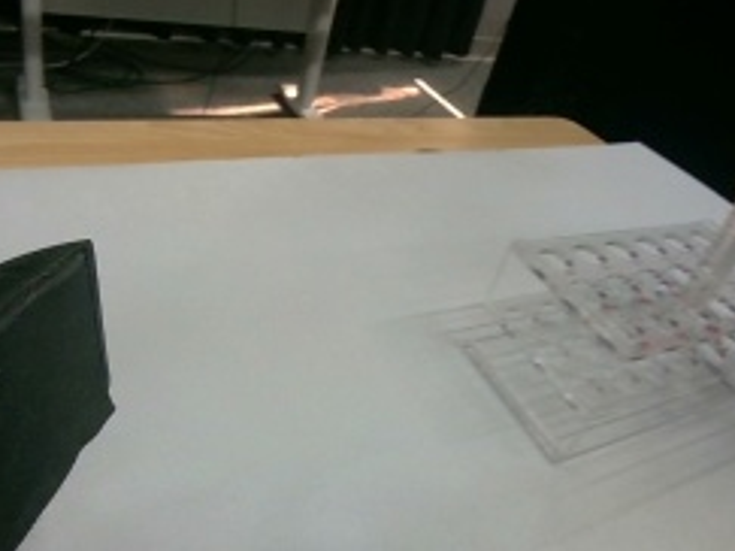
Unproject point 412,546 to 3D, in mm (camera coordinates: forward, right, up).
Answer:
(258, 17, -104)

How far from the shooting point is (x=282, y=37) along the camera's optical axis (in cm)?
233.7

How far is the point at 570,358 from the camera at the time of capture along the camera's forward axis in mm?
367

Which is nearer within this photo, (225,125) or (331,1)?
(225,125)

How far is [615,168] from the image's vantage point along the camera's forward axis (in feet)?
2.009

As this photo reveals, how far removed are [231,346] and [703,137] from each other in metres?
1.136

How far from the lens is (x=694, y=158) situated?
1.211m

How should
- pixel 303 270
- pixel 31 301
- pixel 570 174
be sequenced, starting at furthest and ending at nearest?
pixel 570 174 > pixel 303 270 > pixel 31 301

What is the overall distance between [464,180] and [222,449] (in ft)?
1.040

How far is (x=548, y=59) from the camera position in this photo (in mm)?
1518

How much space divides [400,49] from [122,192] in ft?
7.738

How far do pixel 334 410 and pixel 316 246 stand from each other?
12.5cm

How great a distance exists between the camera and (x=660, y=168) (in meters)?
0.645

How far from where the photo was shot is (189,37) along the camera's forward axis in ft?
7.215

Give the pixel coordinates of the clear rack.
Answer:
(606, 340)

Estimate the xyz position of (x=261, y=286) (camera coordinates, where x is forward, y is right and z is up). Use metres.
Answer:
(0.356, -0.057, -0.006)

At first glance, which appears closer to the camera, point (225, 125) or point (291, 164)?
point (291, 164)

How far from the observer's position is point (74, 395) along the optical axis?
8.0 centimetres
